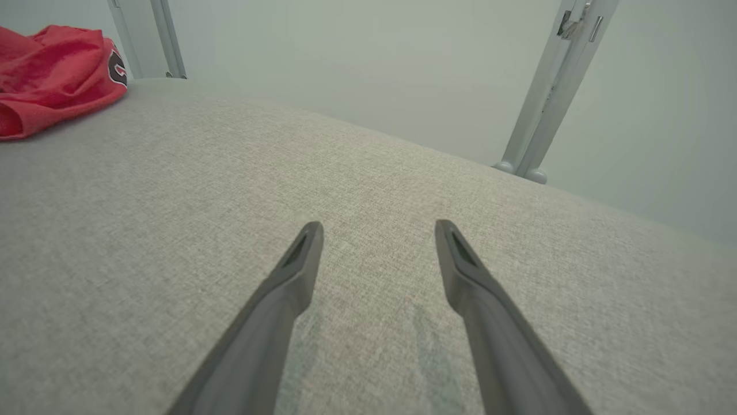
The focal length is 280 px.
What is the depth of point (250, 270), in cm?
13.8
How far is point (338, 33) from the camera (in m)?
0.532
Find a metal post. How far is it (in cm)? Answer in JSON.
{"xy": [553, 86], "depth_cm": 41.5}
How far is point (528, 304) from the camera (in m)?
0.127
